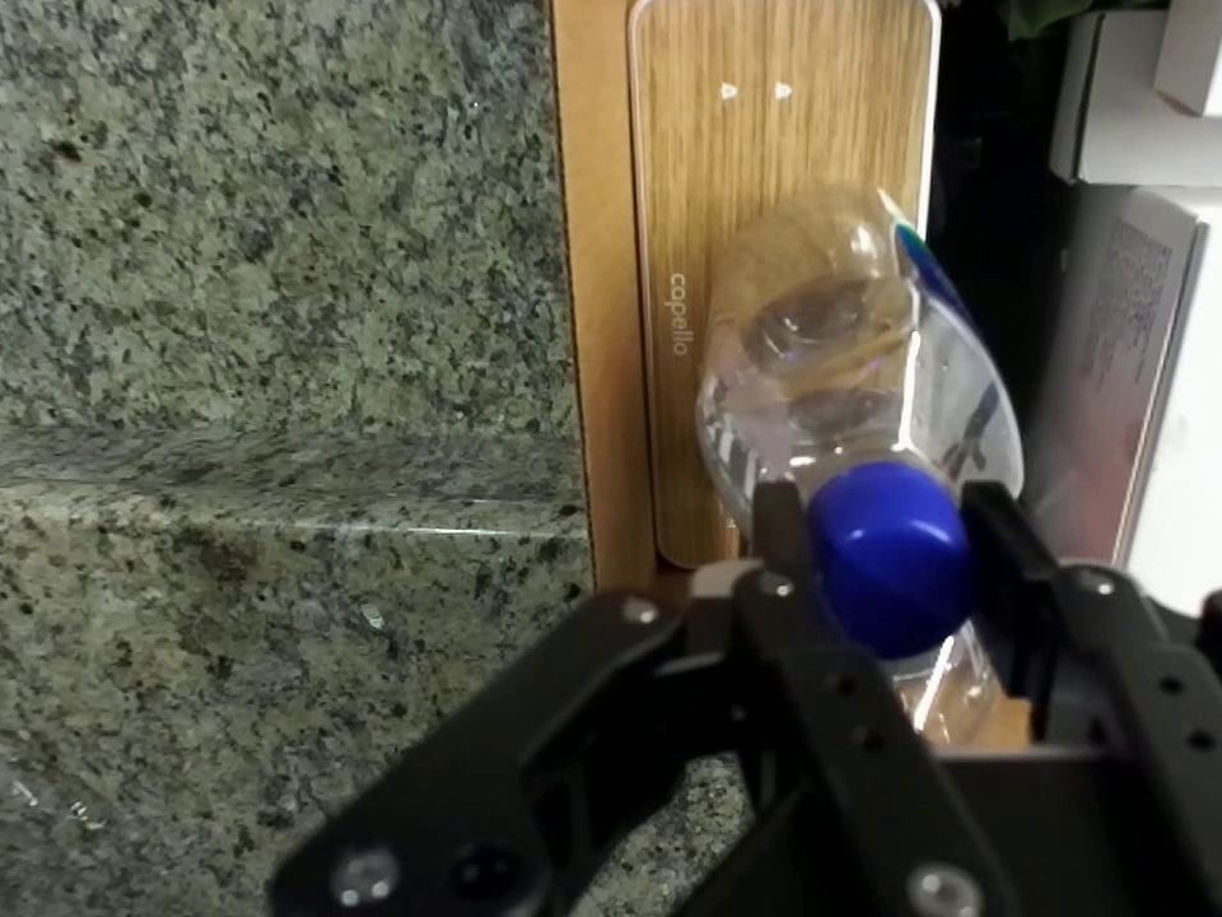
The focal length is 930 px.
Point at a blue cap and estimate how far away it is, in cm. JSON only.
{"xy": [886, 524], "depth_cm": 15.4}
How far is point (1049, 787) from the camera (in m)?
0.092
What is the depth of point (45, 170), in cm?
49.1
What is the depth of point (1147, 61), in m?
0.283
